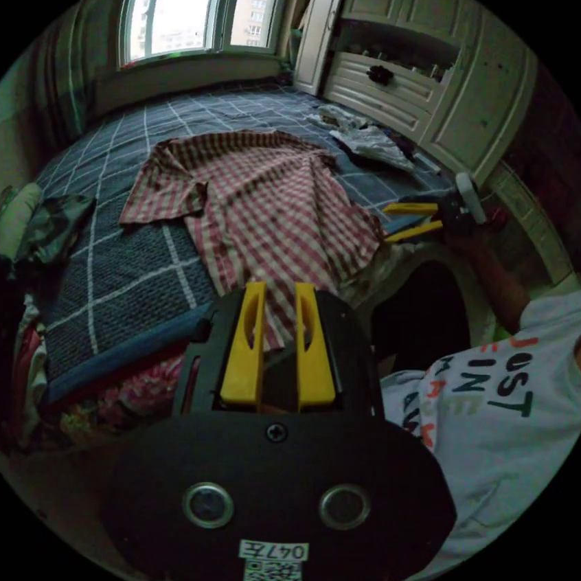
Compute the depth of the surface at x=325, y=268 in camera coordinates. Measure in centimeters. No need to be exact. 41 cm
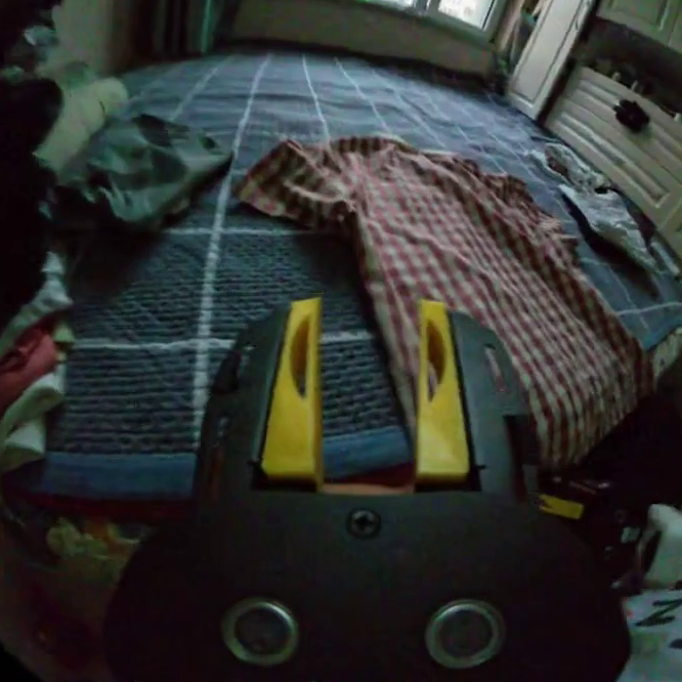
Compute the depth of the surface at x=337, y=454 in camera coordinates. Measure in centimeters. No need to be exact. 27 cm
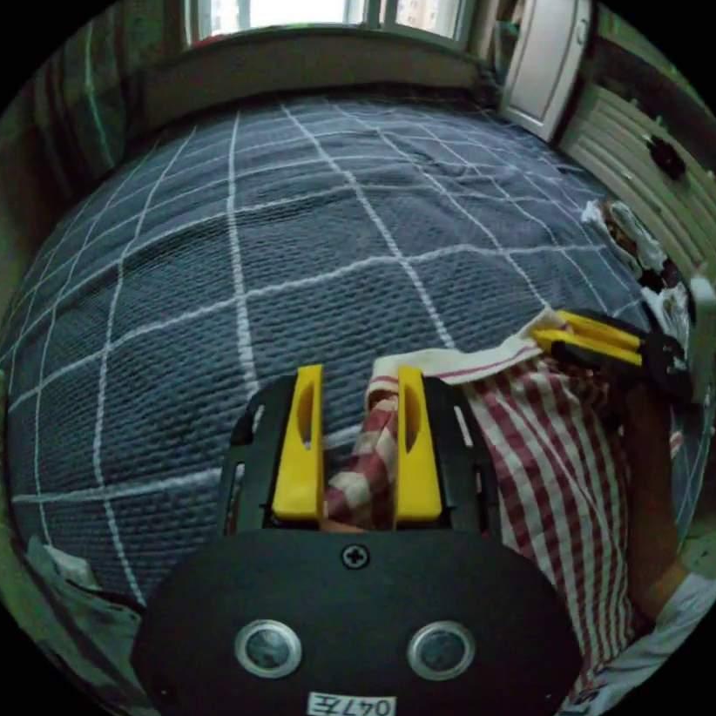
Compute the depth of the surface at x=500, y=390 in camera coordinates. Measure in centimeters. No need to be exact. 24 cm
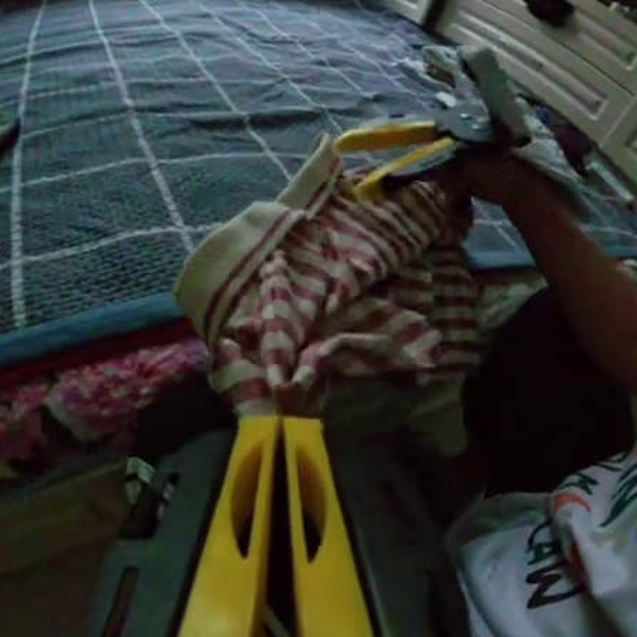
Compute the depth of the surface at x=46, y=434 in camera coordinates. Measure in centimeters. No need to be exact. 32 cm
